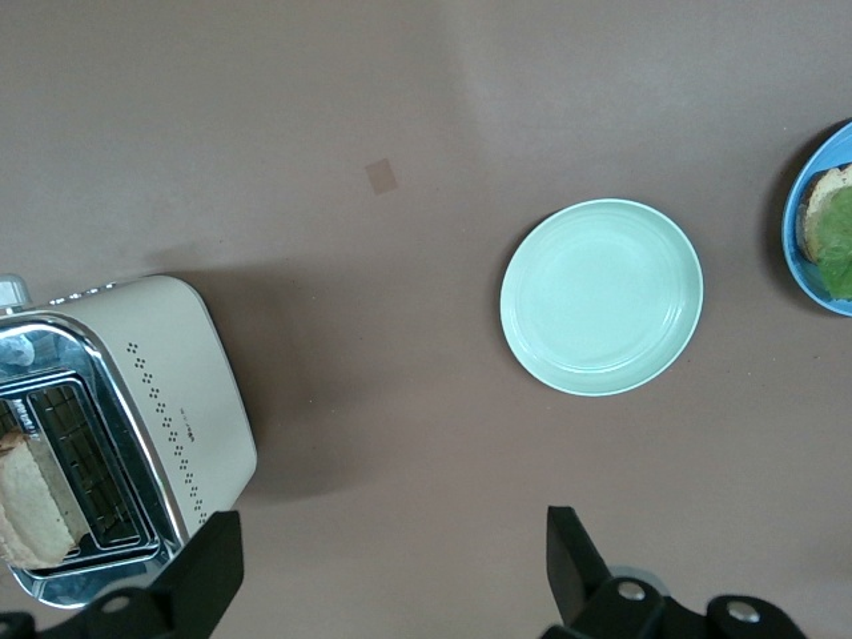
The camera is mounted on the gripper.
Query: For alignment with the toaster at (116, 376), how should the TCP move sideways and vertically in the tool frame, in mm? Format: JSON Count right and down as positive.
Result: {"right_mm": -221, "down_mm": -6}
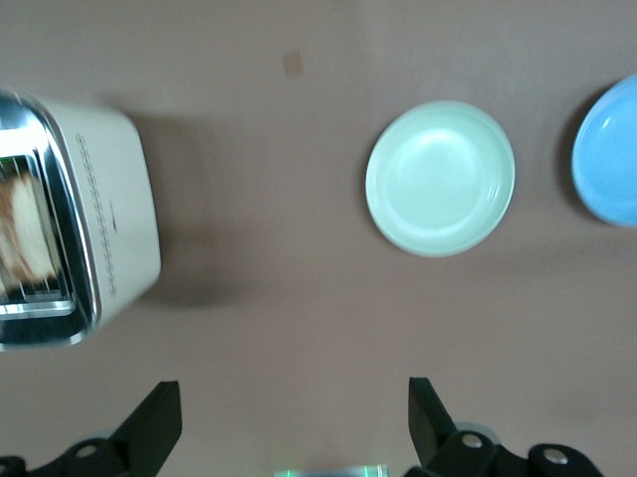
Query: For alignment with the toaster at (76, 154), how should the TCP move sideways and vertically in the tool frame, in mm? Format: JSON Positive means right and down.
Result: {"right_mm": -225, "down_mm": -128}
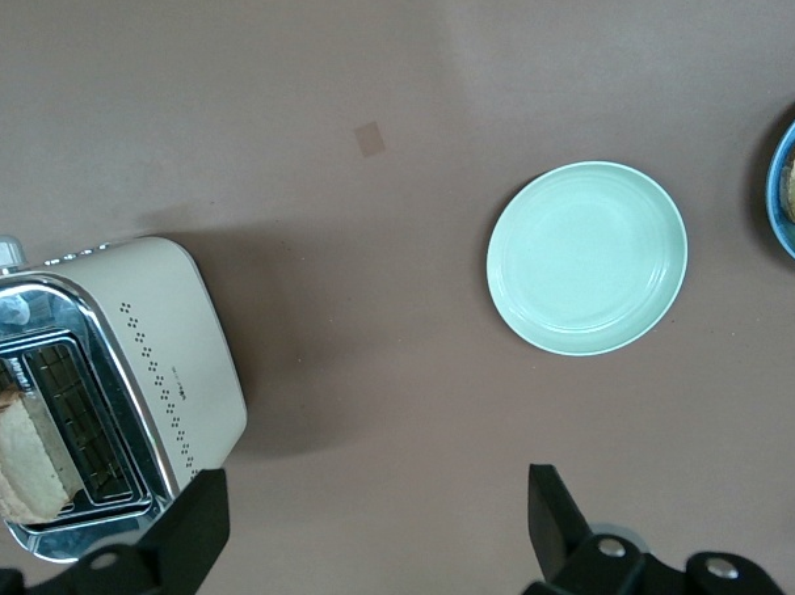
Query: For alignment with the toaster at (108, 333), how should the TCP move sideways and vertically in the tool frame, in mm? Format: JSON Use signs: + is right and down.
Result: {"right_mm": -218, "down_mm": -8}
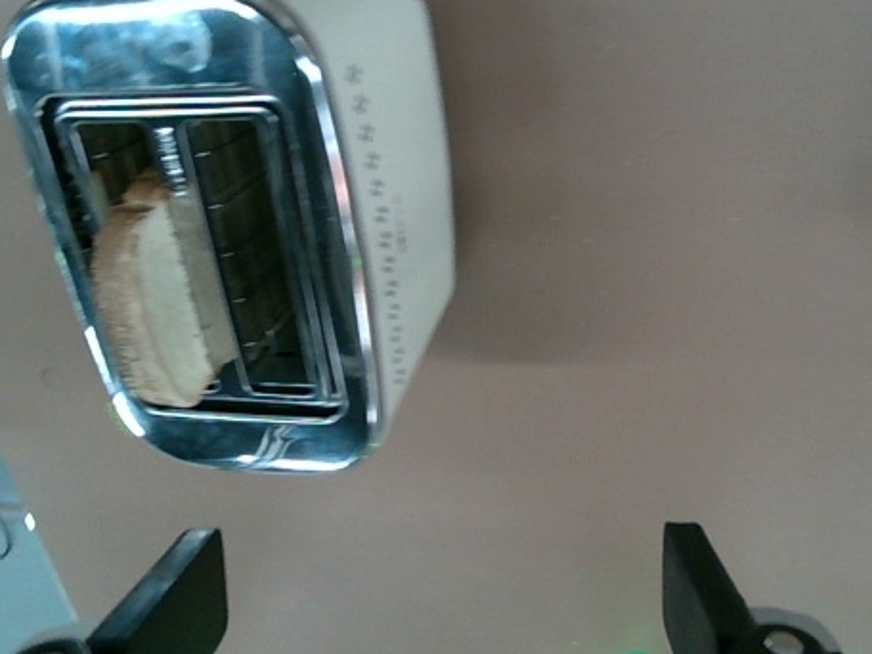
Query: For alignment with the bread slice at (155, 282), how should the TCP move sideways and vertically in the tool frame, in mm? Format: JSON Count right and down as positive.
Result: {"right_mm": -135, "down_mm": -40}
